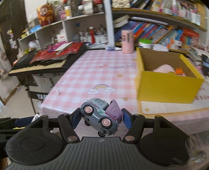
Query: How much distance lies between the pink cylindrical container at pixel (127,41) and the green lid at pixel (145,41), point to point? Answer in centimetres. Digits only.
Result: 13.3
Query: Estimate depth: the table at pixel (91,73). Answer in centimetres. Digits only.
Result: 48.0
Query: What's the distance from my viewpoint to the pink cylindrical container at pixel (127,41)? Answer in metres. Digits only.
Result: 0.579
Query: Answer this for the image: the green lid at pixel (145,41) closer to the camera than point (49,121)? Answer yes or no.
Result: no
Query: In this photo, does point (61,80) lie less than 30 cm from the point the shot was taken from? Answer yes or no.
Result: no
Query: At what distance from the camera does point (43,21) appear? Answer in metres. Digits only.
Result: 0.641
